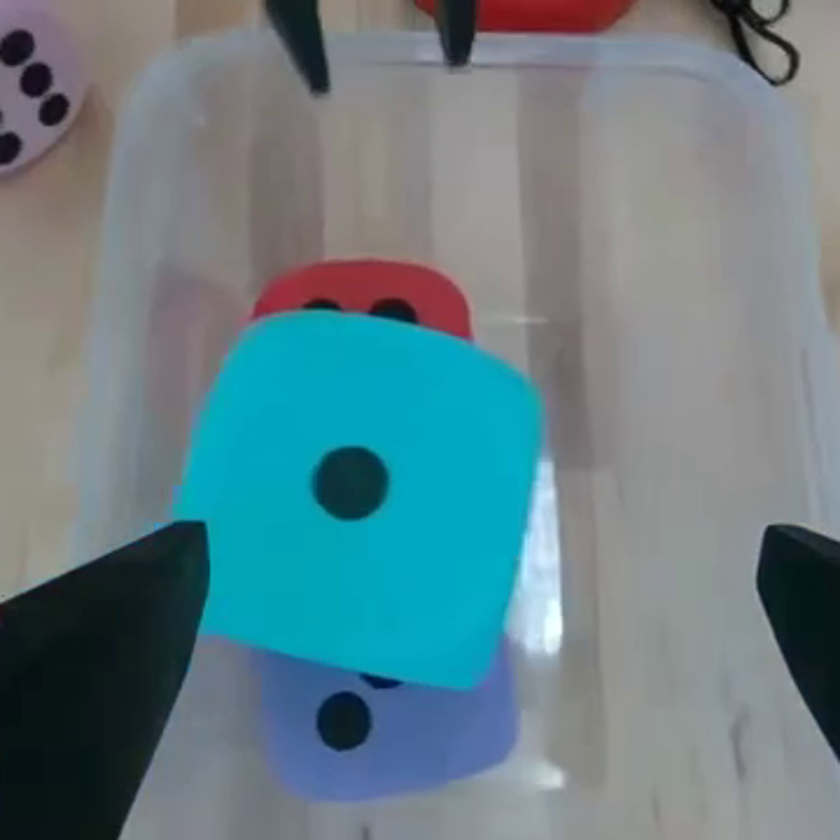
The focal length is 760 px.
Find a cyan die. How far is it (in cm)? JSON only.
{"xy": [346, 495], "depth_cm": 17.0}
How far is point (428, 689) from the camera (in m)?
0.234
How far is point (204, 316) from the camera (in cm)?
35.1
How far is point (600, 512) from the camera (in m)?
0.334
